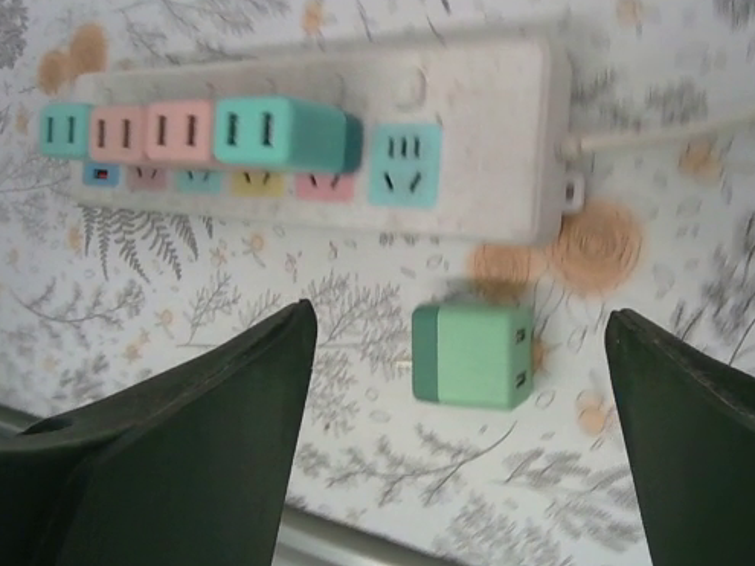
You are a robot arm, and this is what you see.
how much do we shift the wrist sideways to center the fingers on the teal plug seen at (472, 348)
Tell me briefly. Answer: Looks like 0.4 cm to the right.
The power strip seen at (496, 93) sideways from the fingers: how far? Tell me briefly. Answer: About 1.2 cm to the right, I think.
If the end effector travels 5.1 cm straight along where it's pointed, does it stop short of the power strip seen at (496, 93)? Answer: Yes
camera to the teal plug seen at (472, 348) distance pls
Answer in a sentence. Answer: That's 23.9 cm.
